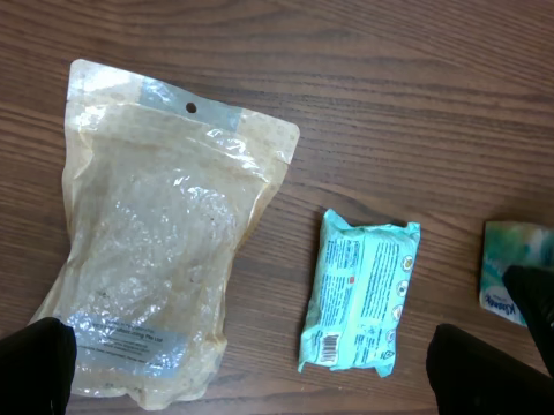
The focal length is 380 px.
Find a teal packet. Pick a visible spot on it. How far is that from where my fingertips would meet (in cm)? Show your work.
Where the fingertips would meet: pixel (242, 340), depth: about 9.5 cm
Teal packet: pixel (367, 253), depth: about 27.5 cm
Ahead = object depth - fingertip depth = 27.5 - 9.5 = 18.0 cm
Right of the fingertips: about 9.0 cm
Down from the fingertips: about -0.1 cm
Straight-line distance = sqrt(ahead^2 + right^2 + down^2) = sqrt(18.0^2 + 9.0^2 + (-0.1)^2) = 20.1 cm
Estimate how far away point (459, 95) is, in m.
0.304
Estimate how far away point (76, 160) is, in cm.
24.6
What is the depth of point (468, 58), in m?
0.303
